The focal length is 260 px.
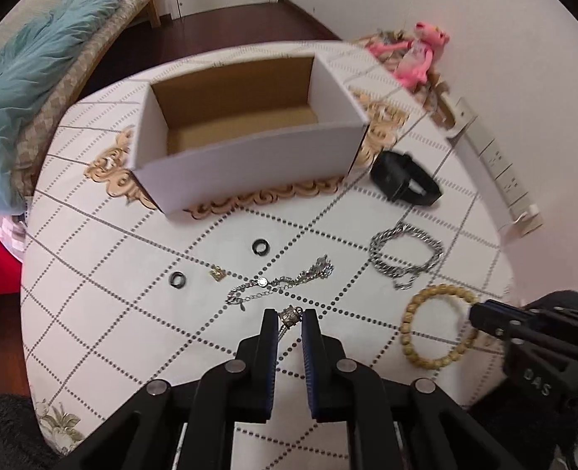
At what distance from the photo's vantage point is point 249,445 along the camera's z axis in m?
0.142

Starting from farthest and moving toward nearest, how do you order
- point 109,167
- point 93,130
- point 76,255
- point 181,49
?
point 181,49 → point 93,130 → point 109,167 → point 76,255

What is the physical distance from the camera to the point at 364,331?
0.183 meters

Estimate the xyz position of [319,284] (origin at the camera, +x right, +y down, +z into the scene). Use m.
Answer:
(0.024, 0.038, 0.197)

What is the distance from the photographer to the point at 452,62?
0.539 m

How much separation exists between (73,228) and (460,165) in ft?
1.500

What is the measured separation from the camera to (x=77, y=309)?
0.172 m

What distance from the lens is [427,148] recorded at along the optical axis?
0.878 ft

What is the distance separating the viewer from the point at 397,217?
0.225m

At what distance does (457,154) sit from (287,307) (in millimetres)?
803

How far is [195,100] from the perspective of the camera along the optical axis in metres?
0.233

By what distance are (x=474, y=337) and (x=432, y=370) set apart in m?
0.057

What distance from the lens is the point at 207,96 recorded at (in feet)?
0.769

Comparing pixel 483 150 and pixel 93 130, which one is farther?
pixel 483 150

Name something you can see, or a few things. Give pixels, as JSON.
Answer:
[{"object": "silver pendant necklace", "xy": [291, 316]}]

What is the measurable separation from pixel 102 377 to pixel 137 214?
155mm

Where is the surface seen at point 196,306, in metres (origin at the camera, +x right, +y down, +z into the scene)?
(-0.072, 0.055, 0.184)
